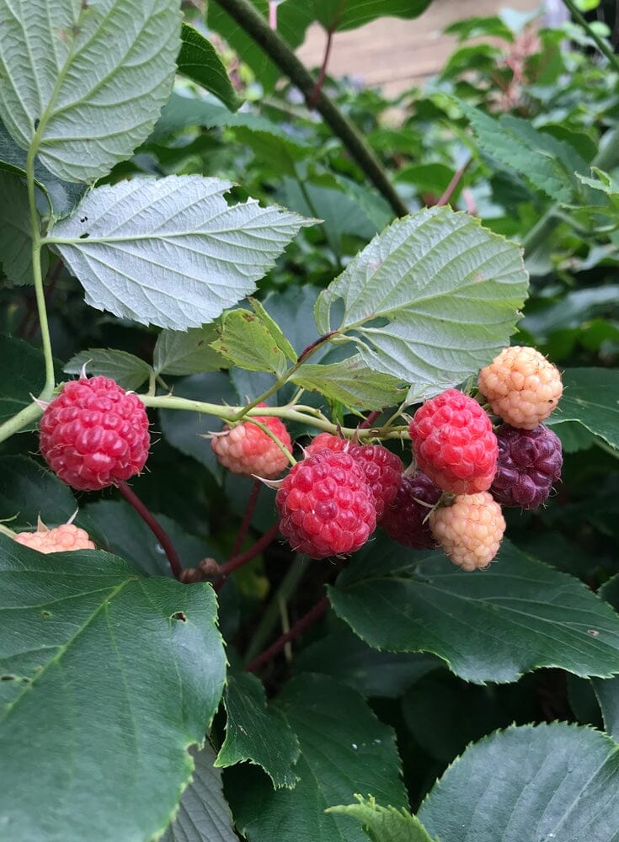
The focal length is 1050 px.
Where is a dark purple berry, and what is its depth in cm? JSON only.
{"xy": [525, 466], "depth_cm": 18.8}
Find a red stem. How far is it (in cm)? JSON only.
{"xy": [152, 527], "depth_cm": 20.1}
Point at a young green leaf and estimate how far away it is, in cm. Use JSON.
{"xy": [171, 249], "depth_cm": 18.8}
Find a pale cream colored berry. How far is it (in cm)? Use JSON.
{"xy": [521, 386], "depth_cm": 18.3}
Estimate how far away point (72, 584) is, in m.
0.171
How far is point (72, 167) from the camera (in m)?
0.179
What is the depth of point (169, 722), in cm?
15.3
